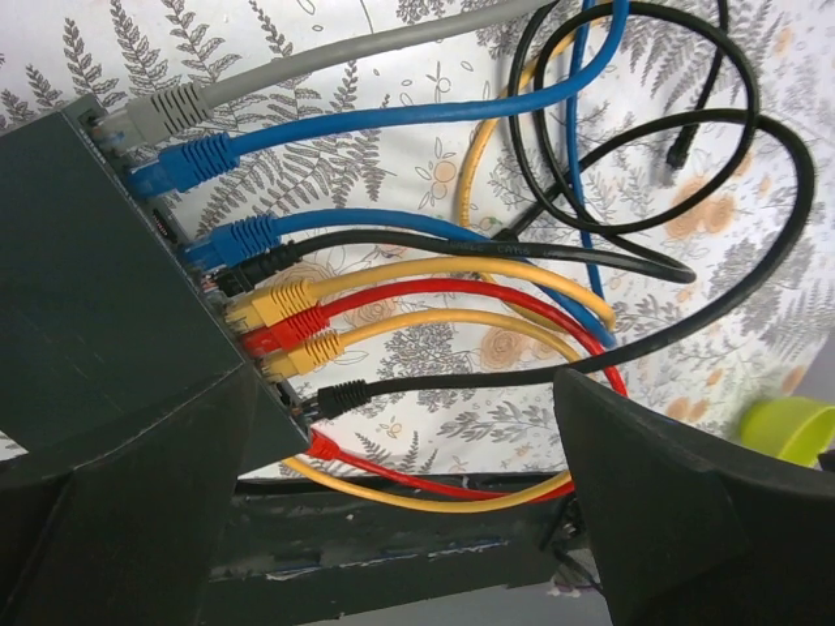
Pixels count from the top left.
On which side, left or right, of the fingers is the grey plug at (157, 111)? Left
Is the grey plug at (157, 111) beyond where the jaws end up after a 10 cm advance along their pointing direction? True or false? False
